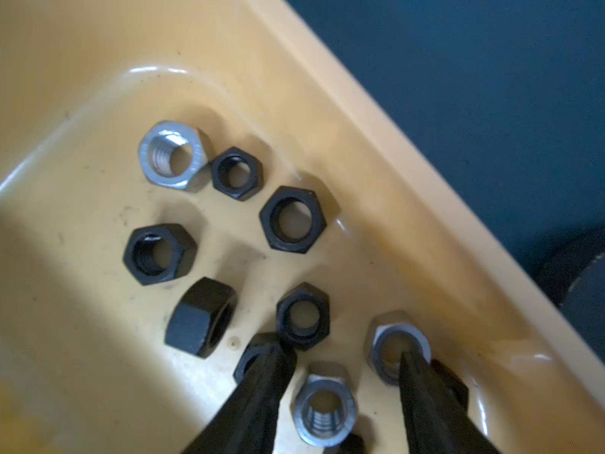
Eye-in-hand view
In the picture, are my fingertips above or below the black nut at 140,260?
Below

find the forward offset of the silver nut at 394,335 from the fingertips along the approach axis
About 1 centimeter

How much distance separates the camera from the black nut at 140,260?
About 10 centimeters

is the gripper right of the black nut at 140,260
Yep

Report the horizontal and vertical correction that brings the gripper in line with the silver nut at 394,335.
2 centimeters right / 1 centimeter up

